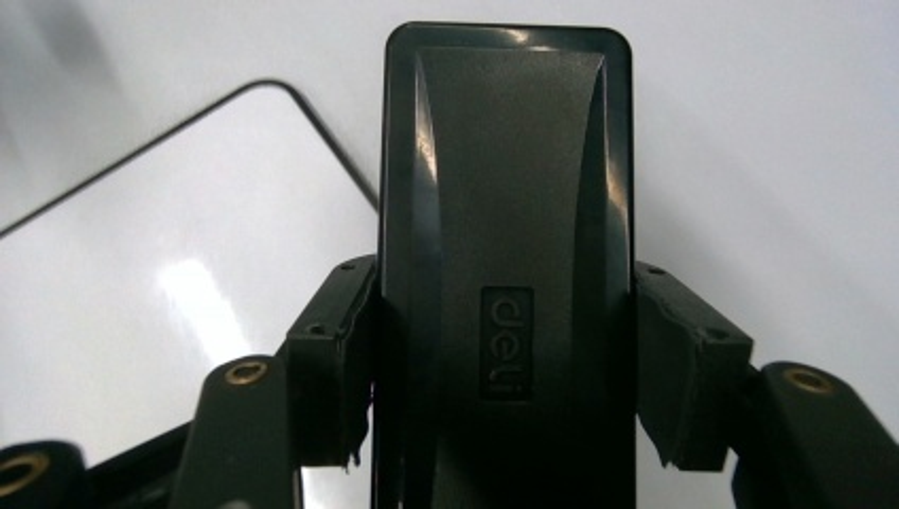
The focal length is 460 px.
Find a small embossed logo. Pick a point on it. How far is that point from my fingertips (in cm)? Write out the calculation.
Where the fingertips would meet: pixel (485, 281), depth: about 11.2 cm
Small embossed logo: pixel (507, 302), depth: about 7.5 cm
Ahead = object depth - fingertip depth = 7.5 - 11.2 = -3.7 cm
Right of the fingertips: about 0.1 cm
Down from the fingertips: about 0.1 cm
Straight-line distance = sqrt(ahead^2 + right^2 + down^2) = sqrt((-3.7)^2 + 0.1^2 + 0.1^2) = 3.7 cm
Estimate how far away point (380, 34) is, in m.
0.22
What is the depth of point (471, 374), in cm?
7.4
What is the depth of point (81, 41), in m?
0.23
